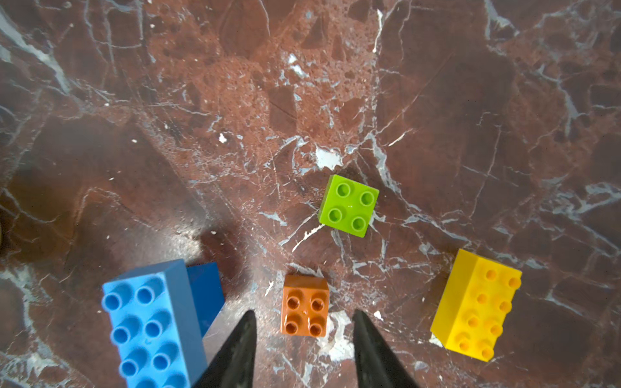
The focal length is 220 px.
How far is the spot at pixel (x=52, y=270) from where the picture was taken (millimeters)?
167 mm
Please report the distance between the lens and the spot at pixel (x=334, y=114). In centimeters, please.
15.8 cm
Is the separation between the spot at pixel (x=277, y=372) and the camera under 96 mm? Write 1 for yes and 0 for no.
0
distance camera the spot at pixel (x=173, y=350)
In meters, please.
0.111 m
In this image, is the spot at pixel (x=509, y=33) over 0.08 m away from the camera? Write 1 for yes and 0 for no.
1
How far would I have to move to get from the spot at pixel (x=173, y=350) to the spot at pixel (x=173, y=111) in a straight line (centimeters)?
14.1 cm
